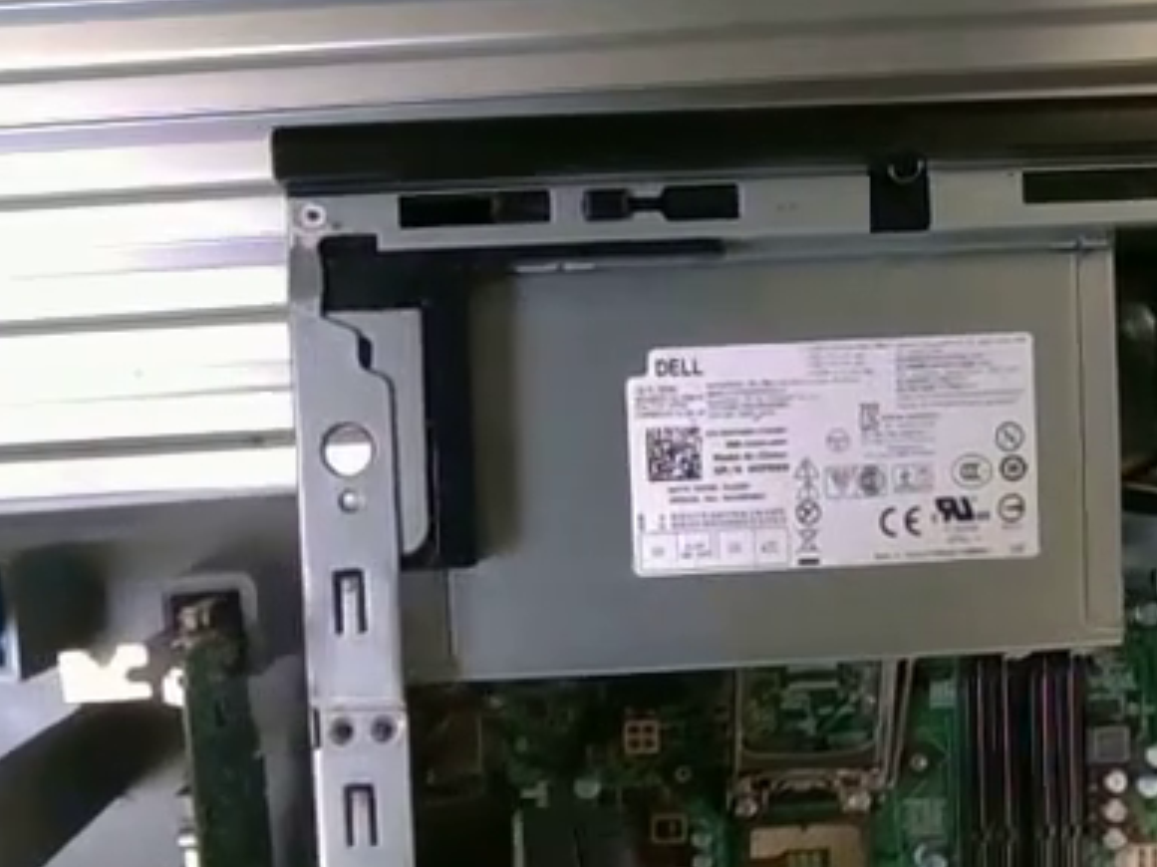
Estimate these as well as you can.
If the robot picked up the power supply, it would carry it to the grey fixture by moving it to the left in the frame.
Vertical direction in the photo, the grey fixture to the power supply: up.
